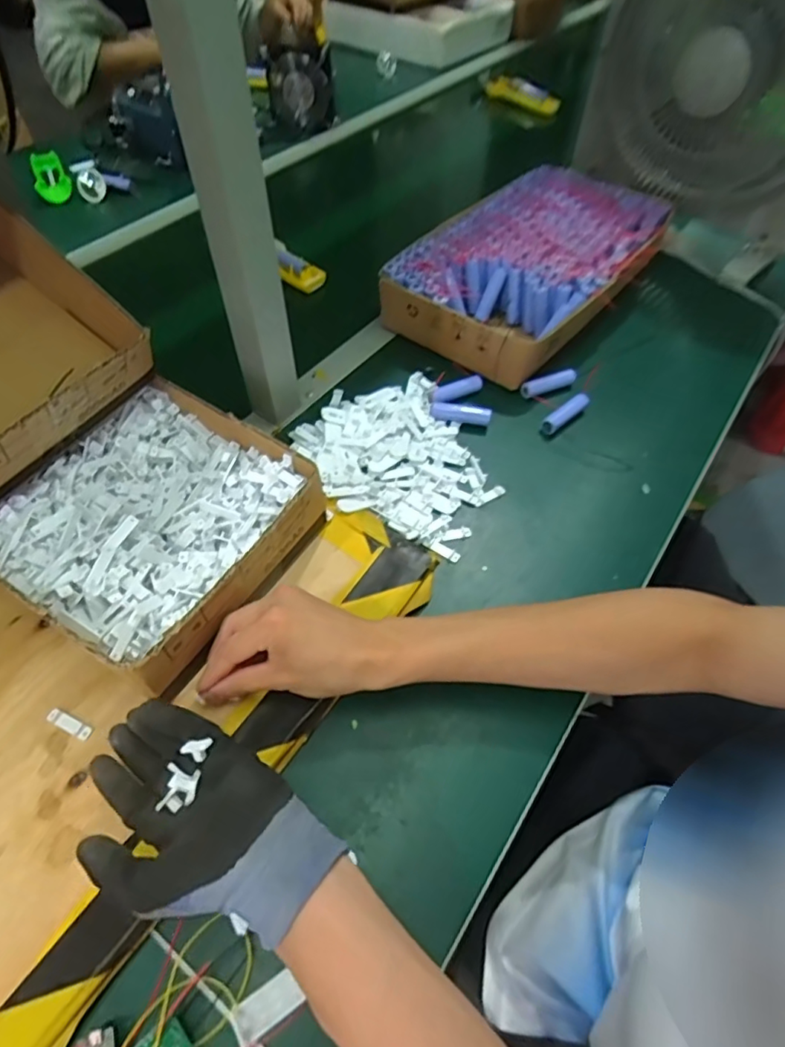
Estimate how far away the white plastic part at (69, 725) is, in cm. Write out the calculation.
Edges: (48, 712), (90, 736)
Real span ≈ 3.5 cm
Span in the image = √((90 - 48)² + (736 - 712)²) = 48 px
Focal length ≈ 560 px
Depth = focal length · real span / span in the image = 560 · 3.5 / 48 = 40.8 cm
